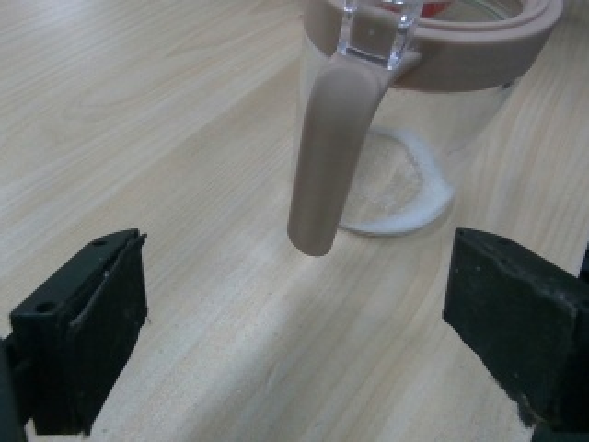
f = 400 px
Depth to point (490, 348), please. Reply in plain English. The distance from the camera to point (490, 348) is 8.7 centimetres.
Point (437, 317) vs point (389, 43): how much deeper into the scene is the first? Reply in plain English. The distance from the camera to point (437, 317) minus the distance to point (389, 43) comes out to 6.1 centimetres.
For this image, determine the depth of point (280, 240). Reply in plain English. The depth of point (280, 240) is 17.9 centimetres.
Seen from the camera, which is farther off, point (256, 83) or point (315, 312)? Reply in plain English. Comparing how far point (256, 83) and point (315, 312) are from the camera, the farther is point (256, 83).
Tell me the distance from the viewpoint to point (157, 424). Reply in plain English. From the lens, point (157, 424) is about 12.9 centimetres away.
